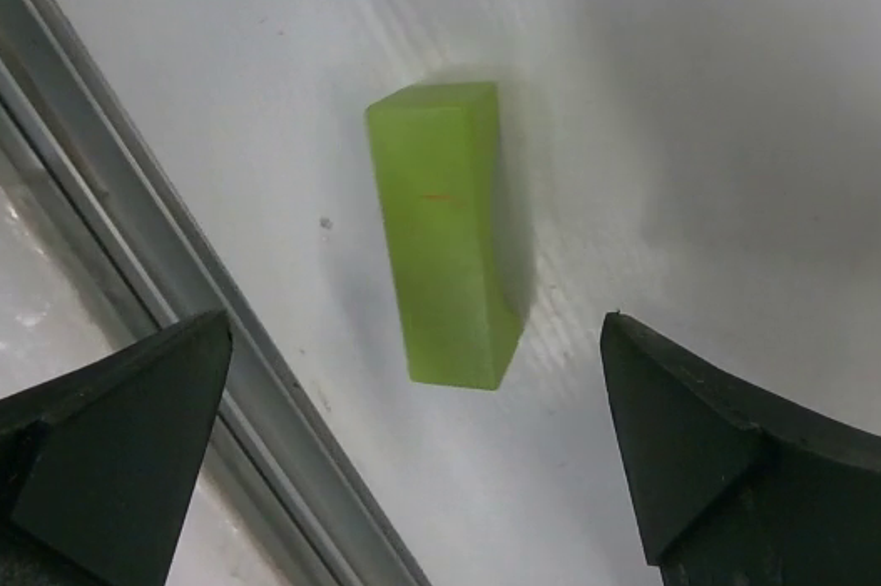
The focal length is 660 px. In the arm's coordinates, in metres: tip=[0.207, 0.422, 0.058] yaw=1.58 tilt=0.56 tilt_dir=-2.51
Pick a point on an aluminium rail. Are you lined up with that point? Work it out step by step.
Aluminium rail: at (139, 249)
Spot straight below the gripper: (435, 297)
Error right in the image ≈ -0.126 m
Error up in the image ≈ -0.021 m (measured in the arm's xy plane; from this camera angle, the point appears above the landing spot)
Image right, in the arm's axes = (cos(yaw), sin(yaw)) = (cos(1.58), sin(1.58)) = (-0.009, 1.000)
Image up, in the arm's axes = (-sin(yaw), cos(yaw)) = (-1.000, -0.009)
Move = error right × image right + error up × image up = -0.126 × (-0.009, 1.000) + (-0.021) × (-1.000, -0.009) = (0.022, -0.126) m
Goal = tip + move = (0.207, 0.422) + (0.022, -0.126) = (0.229, 0.296) m
Distance to move = √(0.022² + (-0.126)²) = 0.128 m
Lined up (within 0.02 m)? 0.128 ≥ 0.02, so no
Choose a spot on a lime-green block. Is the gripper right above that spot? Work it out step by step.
Lime-green block: at (445, 234)
Spot straight below the gripper: (435, 297)
Error right in the image ≈ 0.002 m
Error up in the image ≈ 0.017 m
Image right, in the arm's axes = (cos(yaw), sin(yaw)) = (cos(1.58), sin(1.58)) = (-0.009, 1.000)
Image up, in the arm's axes = (-sin(yaw), cos(yaw)) = (-1.000, -0.009)
Move = error right × image right + error up × image up = 0.002 × (-0.009, 1.000) + 0.017 × (-1.000, -0.009) = (-0.017, 0.002) m
Goal = tip + move = (0.207, 0.422) + (-0.017, 0.002) = (0.190, 0.424) m
Distance to move = √((-0.017)² + 0.002²) = 0.017 m
Lined up (within 0.02 m)? 0.017 < 0.02, so yes
